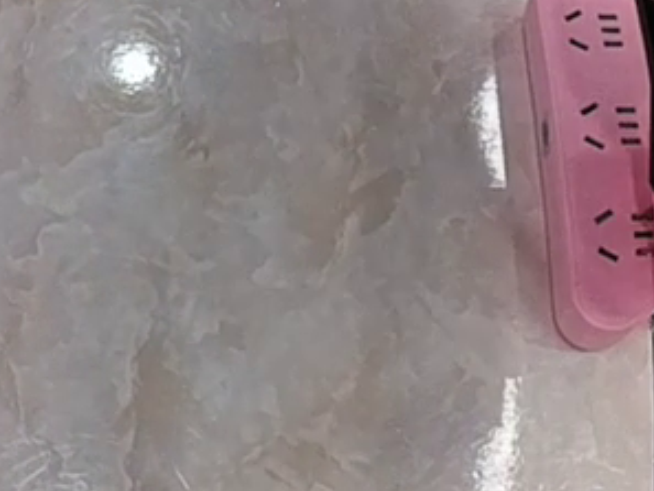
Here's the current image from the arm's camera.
What's the camera's distance to the surface at x=168, y=412? Tell me briefly.
It's about 25 centimetres away.
What's the camera's distance to the surface at x=42, y=108? Tell me briefly.
It's about 28 centimetres away.
What's the camera's distance to the surface at x=271, y=212? Tell me briefly.
It's about 28 centimetres away.
What's the camera's distance to the surface at x=122, y=300? Tell me briefly.
It's about 26 centimetres away.
What's the camera's distance to the surface at x=84, y=27? Tell me briefly.
It's about 30 centimetres away.
What's the camera's distance to the surface at x=333, y=212? Tell me briefly.
It's about 28 centimetres away.
How far away from the viewer does the surface at x=472, y=113 sit? Tell me briefly.
30 centimetres.
Checking: how far is the surface at x=271, y=212 from the surface at x=42, y=108? Tell me briefly.
About 10 centimetres.
